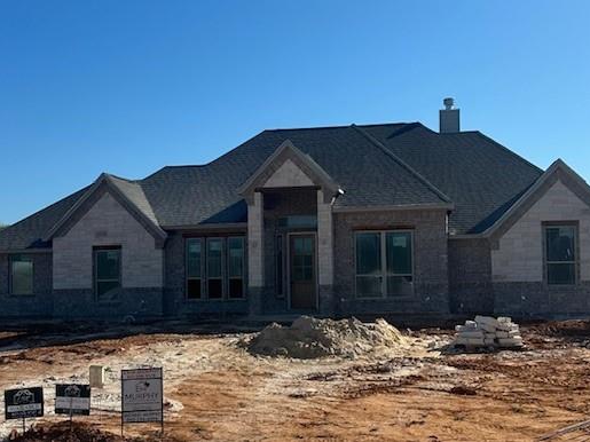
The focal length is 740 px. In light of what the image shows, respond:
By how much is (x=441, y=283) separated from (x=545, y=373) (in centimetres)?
1061

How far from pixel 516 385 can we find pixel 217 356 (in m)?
6.70

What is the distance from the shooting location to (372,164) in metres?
27.7

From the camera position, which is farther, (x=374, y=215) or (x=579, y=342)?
(x=374, y=215)

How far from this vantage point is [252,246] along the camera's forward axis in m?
24.7

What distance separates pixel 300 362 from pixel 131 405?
24.7 feet

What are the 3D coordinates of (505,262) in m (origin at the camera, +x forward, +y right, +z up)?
(24.13, 6.89, -1.37)

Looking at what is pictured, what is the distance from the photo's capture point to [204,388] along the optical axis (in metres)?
12.6

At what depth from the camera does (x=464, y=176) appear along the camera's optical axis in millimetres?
28401

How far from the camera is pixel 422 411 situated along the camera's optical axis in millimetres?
10379

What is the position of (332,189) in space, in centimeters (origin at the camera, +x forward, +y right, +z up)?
(2418, 123, 103)

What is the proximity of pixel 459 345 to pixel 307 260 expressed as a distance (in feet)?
32.4

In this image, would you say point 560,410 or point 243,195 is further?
point 243,195

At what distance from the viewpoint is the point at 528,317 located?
23273 mm

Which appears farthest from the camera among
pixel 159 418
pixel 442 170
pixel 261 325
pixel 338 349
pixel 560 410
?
pixel 442 170

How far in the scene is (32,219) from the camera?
29.6m

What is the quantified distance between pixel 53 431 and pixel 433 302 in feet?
55.9

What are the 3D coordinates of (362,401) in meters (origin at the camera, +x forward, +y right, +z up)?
(11.22, 1.02, -2.73)

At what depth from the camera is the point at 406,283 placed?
2440 cm

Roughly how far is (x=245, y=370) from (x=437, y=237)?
1123 centimetres

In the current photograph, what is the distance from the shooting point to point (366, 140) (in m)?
30.1

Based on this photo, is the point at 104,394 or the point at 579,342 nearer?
the point at 104,394

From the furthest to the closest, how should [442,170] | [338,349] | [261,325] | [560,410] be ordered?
[442,170] > [261,325] > [338,349] > [560,410]
